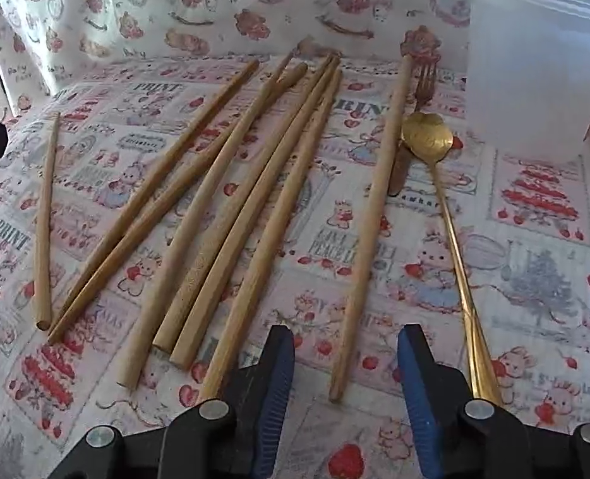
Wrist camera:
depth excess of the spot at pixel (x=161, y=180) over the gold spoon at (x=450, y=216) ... 5cm
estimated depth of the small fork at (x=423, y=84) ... 23cm
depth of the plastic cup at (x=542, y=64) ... 13cm
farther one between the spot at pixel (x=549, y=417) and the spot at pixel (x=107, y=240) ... the spot at pixel (x=107, y=240)
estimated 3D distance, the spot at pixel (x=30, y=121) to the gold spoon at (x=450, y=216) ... 41cm
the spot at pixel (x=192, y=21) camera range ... 28cm
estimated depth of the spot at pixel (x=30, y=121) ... 33cm
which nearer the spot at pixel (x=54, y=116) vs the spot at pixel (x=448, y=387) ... the spot at pixel (x=448, y=387)
